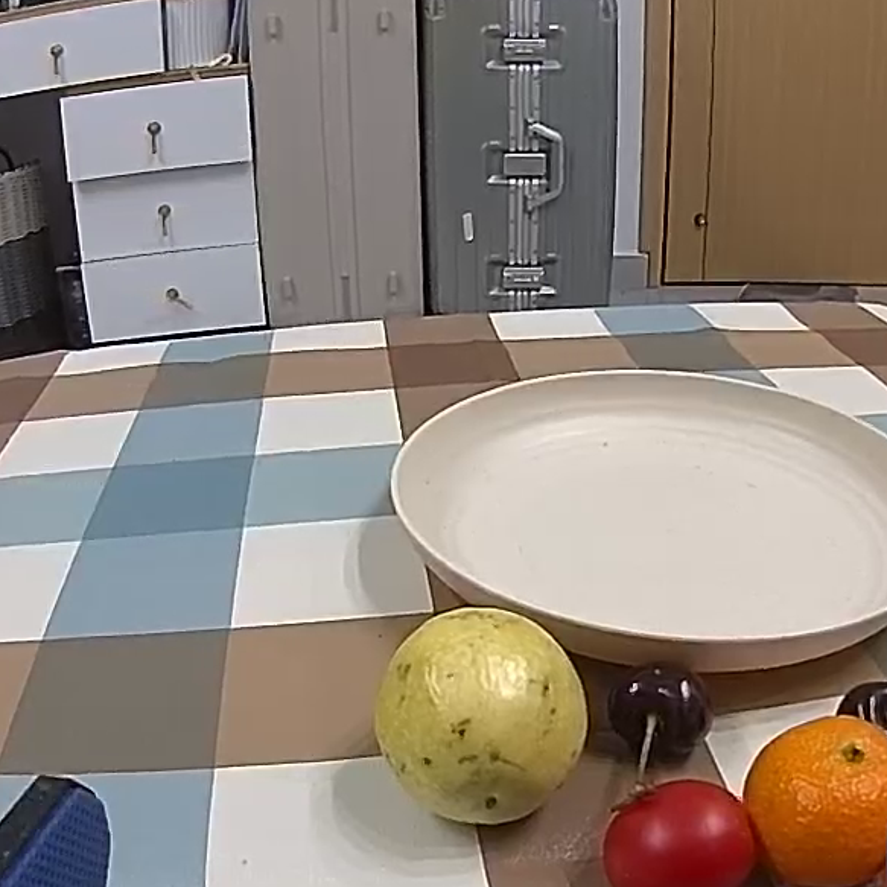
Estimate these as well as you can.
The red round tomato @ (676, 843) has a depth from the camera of 18 centimeters.
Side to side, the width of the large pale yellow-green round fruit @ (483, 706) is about 5 centimeters.
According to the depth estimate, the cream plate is 34 centimeters from the camera.
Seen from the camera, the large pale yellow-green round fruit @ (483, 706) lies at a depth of 20 centimeters.
